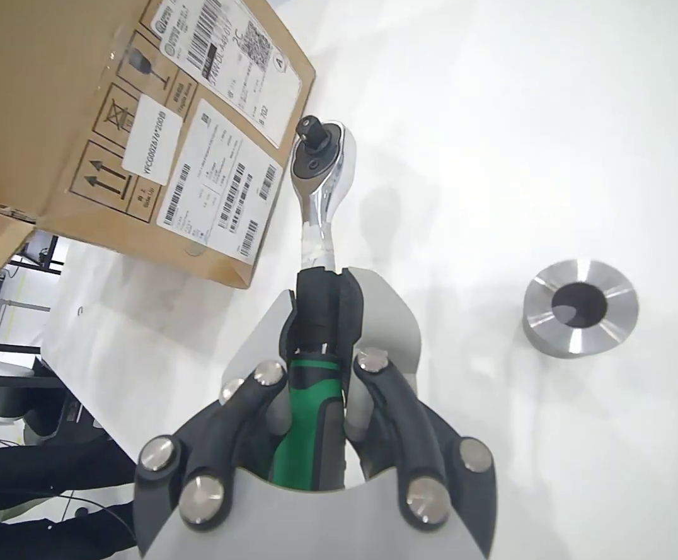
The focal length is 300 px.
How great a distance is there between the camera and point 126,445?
0.342 metres

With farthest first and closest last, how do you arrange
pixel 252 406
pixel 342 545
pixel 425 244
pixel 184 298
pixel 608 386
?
pixel 184 298
pixel 425 244
pixel 608 386
pixel 252 406
pixel 342 545

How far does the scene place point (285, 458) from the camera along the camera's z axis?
0.097 meters

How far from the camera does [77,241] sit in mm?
577

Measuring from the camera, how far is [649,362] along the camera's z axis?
0.138 m

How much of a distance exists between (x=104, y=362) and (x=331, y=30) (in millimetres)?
508

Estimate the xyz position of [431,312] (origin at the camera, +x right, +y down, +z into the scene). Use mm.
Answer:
(59, 22, 196)

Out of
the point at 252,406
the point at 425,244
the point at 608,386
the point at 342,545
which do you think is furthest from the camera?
the point at 425,244

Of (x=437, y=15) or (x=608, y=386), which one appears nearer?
(x=608, y=386)

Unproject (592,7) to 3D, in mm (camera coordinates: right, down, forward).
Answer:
(168, -179, 178)

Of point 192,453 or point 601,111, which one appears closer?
point 192,453

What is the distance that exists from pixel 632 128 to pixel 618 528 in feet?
0.666

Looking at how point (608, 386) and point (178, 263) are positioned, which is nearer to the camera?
point (608, 386)

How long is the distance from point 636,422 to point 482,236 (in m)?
0.118

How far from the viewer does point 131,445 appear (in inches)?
13.22

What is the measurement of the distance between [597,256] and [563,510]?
12.8 cm

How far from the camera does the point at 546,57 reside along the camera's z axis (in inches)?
7.43

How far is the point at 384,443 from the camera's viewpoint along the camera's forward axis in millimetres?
75

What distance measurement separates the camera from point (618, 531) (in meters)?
0.130

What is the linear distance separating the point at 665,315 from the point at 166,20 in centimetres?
32.0

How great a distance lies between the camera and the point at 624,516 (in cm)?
13.0

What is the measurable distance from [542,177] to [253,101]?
21.7cm

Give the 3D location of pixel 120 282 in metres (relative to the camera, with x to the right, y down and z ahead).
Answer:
(-0.325, 0.006, 0.435)
